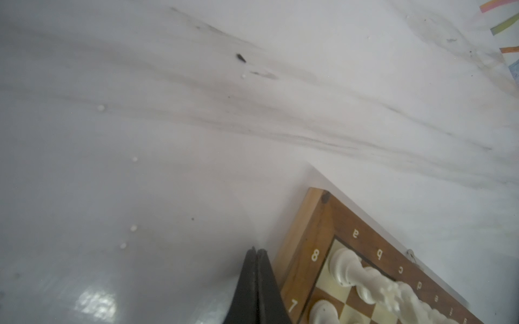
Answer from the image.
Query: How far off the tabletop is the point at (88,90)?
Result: 0 mm
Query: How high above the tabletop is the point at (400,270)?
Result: 16 mm
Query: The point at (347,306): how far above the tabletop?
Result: 16 mm
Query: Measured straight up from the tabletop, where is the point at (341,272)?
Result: 18 mm
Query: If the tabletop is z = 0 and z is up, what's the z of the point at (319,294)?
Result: 15 mm
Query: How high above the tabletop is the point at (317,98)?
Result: 0 mm
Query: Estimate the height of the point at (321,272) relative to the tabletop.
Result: 15 mm
